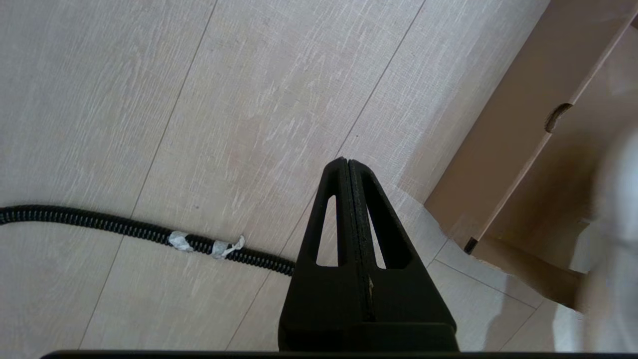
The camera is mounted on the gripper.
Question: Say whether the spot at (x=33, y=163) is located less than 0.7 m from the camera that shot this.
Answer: Yes.

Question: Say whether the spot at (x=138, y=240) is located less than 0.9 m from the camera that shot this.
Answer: Yes.

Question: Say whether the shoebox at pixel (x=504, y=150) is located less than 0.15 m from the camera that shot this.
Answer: No.

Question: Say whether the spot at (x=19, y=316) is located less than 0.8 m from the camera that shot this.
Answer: Yes.

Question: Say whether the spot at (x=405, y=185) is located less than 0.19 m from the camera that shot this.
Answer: No.

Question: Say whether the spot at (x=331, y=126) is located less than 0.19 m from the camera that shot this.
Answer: No.

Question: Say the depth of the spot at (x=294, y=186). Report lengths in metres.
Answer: 0.403 m.

